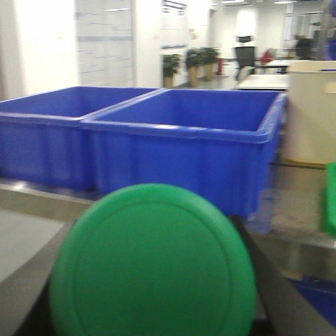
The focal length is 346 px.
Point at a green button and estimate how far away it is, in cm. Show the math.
Position in the image: (151, 273)
Opposite edges: (56, 260), (250, 260)
Size in pixels = 250 - 56 = 194 px
Real size ≈ 4.8 cm
Distance = focal length · real size / size in pixels = 346 · 4.8 / 194 = 8.6 cm
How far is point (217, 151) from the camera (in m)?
0.585
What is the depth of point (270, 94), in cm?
90.2
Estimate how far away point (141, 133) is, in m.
0.628
